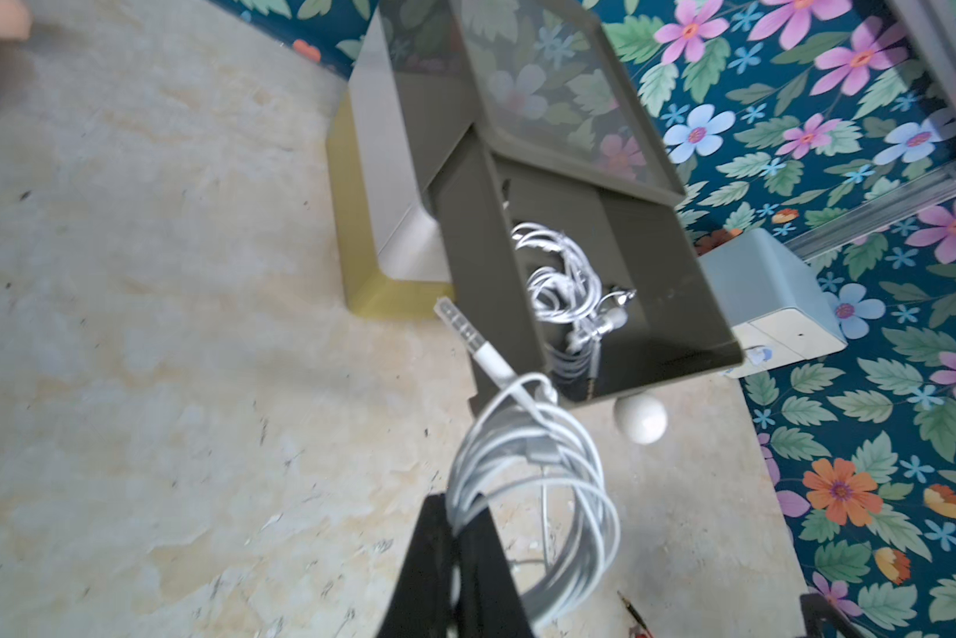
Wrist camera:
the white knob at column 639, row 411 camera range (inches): 8.7
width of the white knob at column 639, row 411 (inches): 1.1
